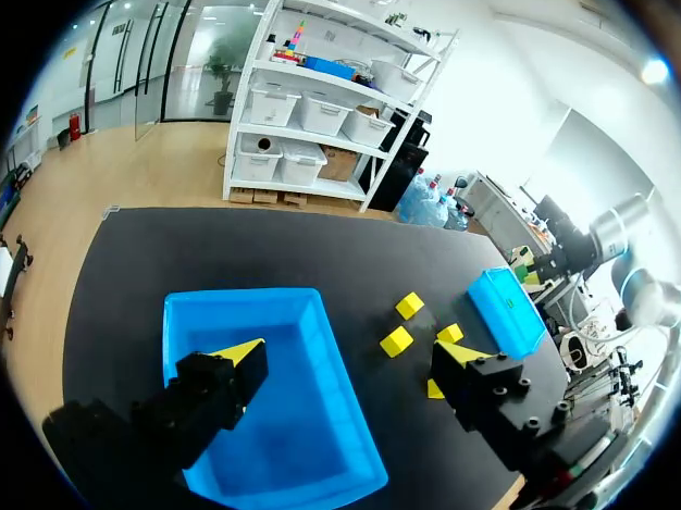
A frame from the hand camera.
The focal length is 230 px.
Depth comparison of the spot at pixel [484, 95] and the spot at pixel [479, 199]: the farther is the spot at pixel [479, 199].
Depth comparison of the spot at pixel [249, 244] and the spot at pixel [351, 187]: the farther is the spot at pixel [351, 187].
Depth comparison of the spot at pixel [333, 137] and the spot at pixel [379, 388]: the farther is the spot at pixel [333, 137].
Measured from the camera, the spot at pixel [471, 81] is one hundred fifty-eight centimetres away.
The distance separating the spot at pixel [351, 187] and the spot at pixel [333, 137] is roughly fifty-four centimetres.
